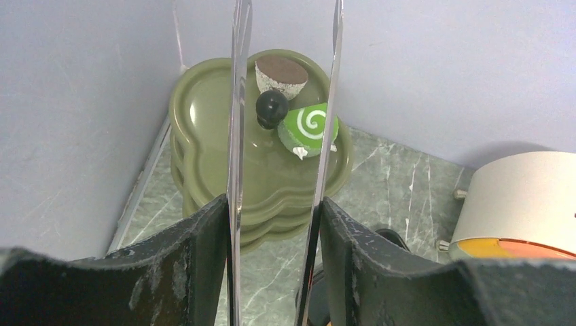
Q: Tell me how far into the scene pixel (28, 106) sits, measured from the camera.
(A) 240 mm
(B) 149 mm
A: (A)
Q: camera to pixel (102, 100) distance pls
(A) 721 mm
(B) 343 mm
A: (B)
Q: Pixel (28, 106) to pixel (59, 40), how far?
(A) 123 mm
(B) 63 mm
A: (B)
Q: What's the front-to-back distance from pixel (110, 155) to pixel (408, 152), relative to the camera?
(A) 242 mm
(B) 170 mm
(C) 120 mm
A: (A)
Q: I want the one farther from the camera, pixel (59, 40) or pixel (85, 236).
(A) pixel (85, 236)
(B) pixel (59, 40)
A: (A)
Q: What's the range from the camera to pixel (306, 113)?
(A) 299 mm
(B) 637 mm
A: (A)
